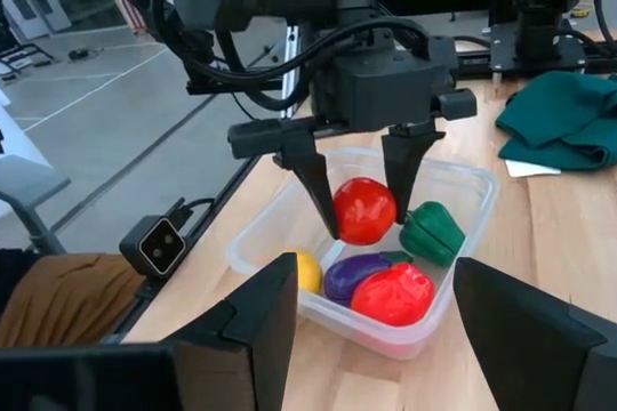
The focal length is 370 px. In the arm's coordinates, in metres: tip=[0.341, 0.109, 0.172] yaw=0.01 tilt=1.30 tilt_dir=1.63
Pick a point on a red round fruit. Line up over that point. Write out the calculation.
Red round fruit: pixel (365, 211)
Going straight down, the gripper lands: below the picture
Error right in the picture ≈ -0.006 m
Error up in the picture ≈ 0.150 m
Picture right, in the arm's axes = (cos(yaw), sin(yaw)) = (cos(0.01), sin(0.01)) = (1.000, 0.010)
Picture up, in the arm's axes = (-sin(yaw), cos(yaw)) = (-0.010, 1.000)
Move = error right × picture right + error up × picture up = -0.006 × (1.000, 0.010) + 0.150 × (-0.010, 1.000) = (-0.007, 0.150) m
Target = tip + move = (0.341, 0.109) + (-0.007, 0.150) = (0.334, 0.259) m
Length of the move = √((-0.007)² + 0.150²) = 0.150 m
Lined up already (within 0.02 m)? 0.150 ≥ 0.02, so no
